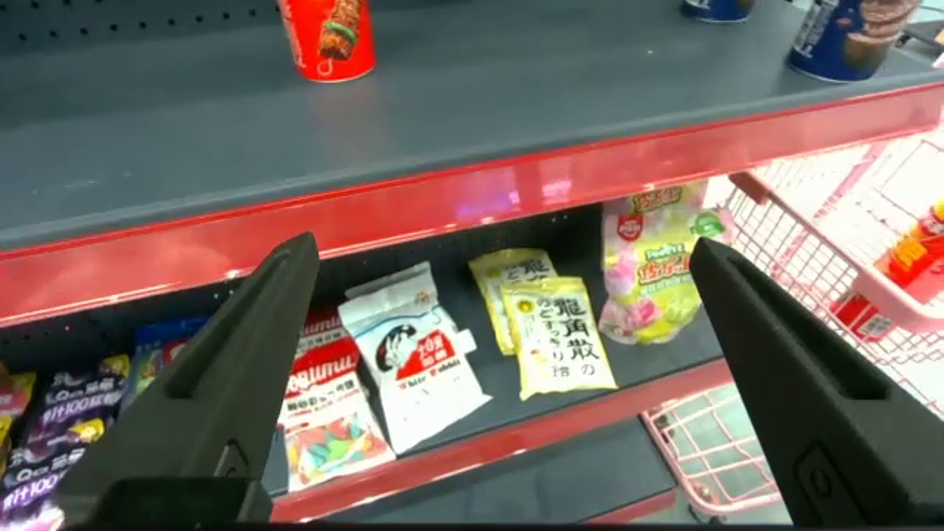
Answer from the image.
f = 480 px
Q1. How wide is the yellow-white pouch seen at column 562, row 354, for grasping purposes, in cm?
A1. 12.0 centimeters, roughly.

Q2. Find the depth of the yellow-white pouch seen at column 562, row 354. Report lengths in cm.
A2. Around 66.7 centimeters.

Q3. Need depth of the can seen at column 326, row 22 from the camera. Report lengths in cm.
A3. The camera is 35.4 centimeters from the can seen at column 326, row 22.

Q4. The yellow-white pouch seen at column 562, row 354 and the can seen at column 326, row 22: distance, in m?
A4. Looks like 0.491 meters.

